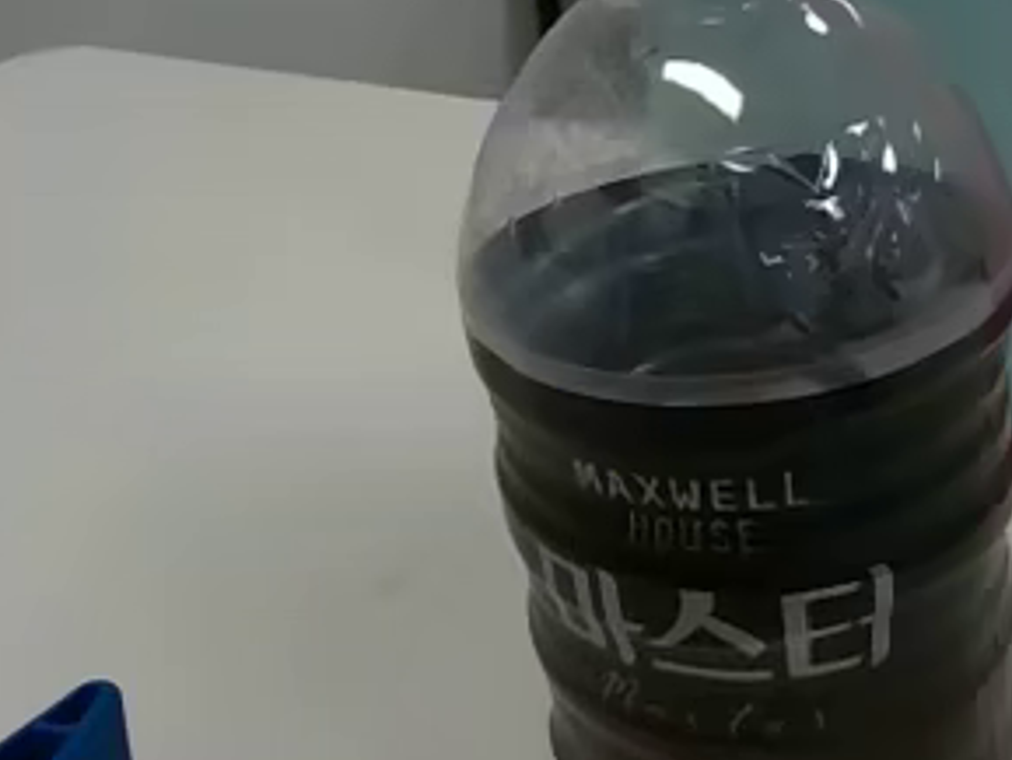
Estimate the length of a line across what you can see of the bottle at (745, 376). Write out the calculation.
Physical size ≈ 6.3 cm
Endpoints: (477, 376), (1010, 376)
Apparent size = 1010 − 477 = 533 px
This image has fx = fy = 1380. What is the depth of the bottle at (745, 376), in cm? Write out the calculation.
Depth = focal length × physical size ÷ apparent size = 1380 × 6.3 ÷ 533 = 16.3 cm
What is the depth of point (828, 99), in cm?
14.7
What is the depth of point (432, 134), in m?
0.591
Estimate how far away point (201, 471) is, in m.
0.373
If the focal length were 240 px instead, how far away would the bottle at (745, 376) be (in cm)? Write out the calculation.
Depth = focal length × physical size ÷ apparent size = 240 × 6.3 ÷ 533 = 2.8 cm
